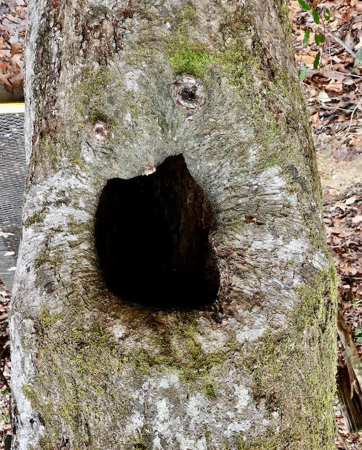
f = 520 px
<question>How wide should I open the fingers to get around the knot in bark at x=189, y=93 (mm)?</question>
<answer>Approximately 48 mm.</answer>
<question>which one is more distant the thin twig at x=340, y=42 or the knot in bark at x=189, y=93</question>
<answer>The thin twig is the farther one.</answer>
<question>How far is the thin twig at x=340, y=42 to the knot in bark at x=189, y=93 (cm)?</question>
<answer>I get 56.1 cm.</answer>
